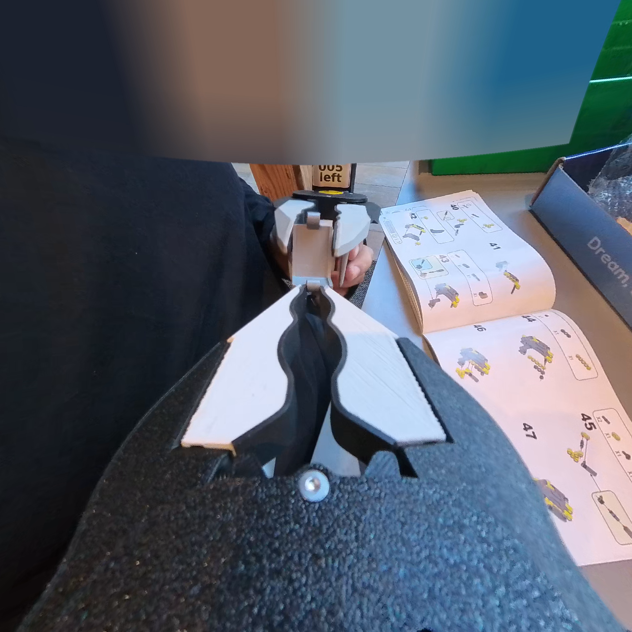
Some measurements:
Input: Where along the depth axis is the point at (260, 338), counting from the camera?
Output: Around 0.096 metres
Input: I want to know how far the point at (401, 420) is from the camera.
Output: Around 0.068 metres
Input: Calculate the distance from the point at (260, 338) to the point at (228, 247).
Output: Around 0.171 metres
Input: For this image, is the point at (611, 353) less than 0.4 metres away from the camera? Yes or no?
Output: Yes
Input: Pick the farther one: the point at (39, 350) or the point at (228, 247).
Output: The point at (228, 247)
Input: Camera-to-point at (283, 435) range?
Output: Around 0.072 metres
Input: Let me know the depth of the point at (627, 413).
Output: Around 0.211 metres
